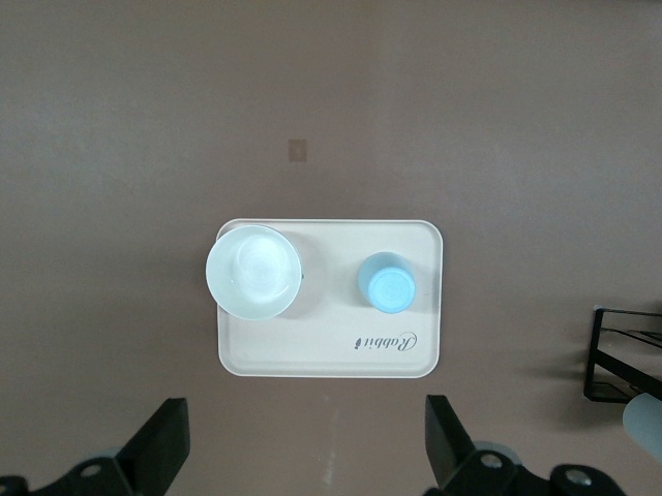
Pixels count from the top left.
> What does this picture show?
A white tray holding a pale bowl and a light blue cup sits on a plain brownish-grey surface, with black gripper parts at the bottom and a black frame at the right edge.
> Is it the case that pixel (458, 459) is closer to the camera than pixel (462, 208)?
yep
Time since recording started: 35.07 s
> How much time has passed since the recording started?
35.07 seconds have passed since the recording started.
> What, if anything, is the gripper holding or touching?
Nothing.
